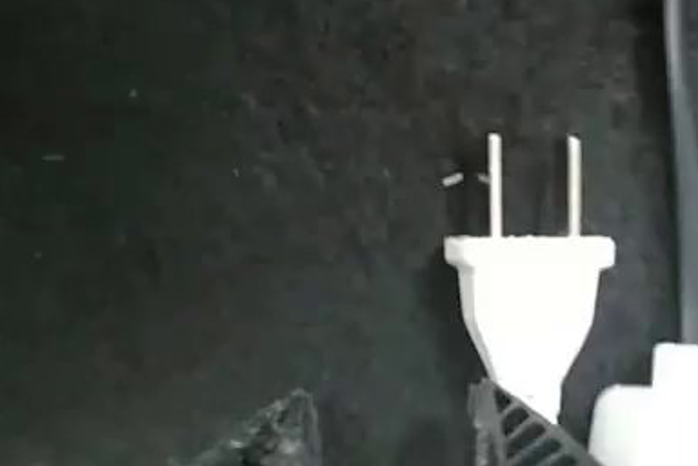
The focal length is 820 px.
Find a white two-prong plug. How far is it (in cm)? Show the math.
Location: (528, 286)
Endpoints: (449, 236), (597, 291)
Apparent size = √((597 - 449)² + (291 - 236)²) = 158 px
Physical size ≈ 2.4 cm
Distance from the camera = focal length × physical size / apparent size = 820 × 2.4 / 158 = 12.5 cm
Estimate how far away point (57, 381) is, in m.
0.12
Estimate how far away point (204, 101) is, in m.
0.12
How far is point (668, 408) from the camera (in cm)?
12.9
